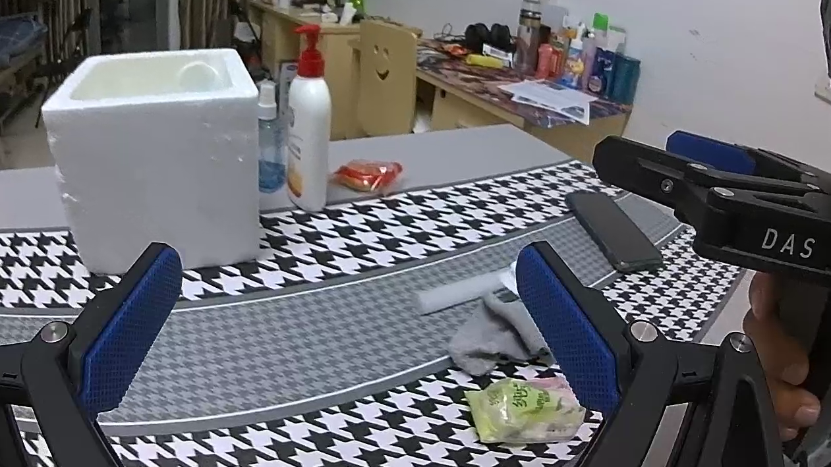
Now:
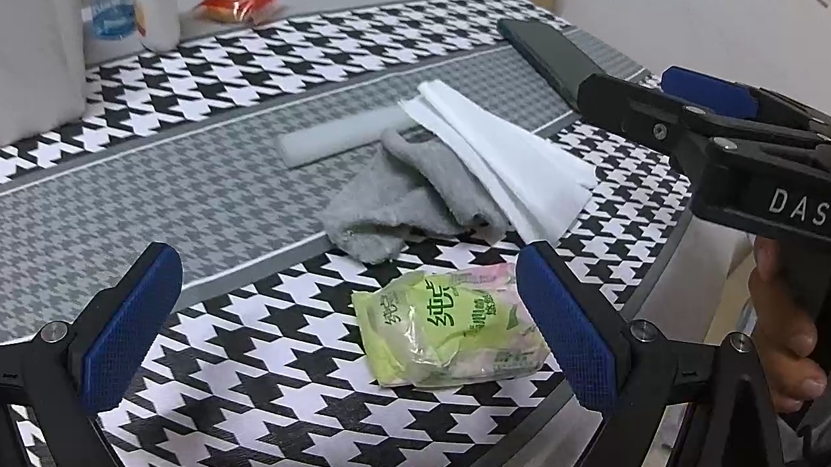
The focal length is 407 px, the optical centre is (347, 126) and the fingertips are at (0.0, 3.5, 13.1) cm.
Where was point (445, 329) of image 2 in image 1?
[521, 409]
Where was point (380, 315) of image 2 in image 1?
[486, 401]
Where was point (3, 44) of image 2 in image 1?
[208, 200]
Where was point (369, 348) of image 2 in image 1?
[476, 421]
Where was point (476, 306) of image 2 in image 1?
[539, 396]
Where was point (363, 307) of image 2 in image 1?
[475, 397]
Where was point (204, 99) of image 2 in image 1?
[354, 258]
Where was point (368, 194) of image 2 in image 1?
[475, 334]
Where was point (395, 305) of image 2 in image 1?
[495, 395]
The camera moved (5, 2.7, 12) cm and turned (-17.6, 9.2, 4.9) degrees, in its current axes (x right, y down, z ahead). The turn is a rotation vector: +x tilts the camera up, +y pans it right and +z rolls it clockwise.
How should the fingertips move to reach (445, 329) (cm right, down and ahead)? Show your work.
Match in image 1: (521, 409)
Lens distortion: too large to triangulate
Depth by eye ≈ 12.6 cm
Right of the camera ≈ 3.4 cm
Down from the camera ≈ 7.1 cm
From the fingertips = (right, down, depth) - fingertips = (3.4, 7.1, 12.6) - (0.0, 3.5, 13.1) = (3.4, 3.6, -0.5) cm
Between the fingers? no
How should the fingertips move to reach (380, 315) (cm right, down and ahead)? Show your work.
Match in image 1: (486, 401)
Lens distortion: too large to triangulate
Depth by eye ≈ 13.3 cm
Right of the camera ≈ 1.2 cm
Down from the camera ≈ 6.7 cm
From the fingertips = (right, down, depth) - fingertips = (1.2, 6.7, 13.3) - (0.0, 3.5, 13.1) = (1.2, 3.2, 0.2) cm
Between the fingers? no
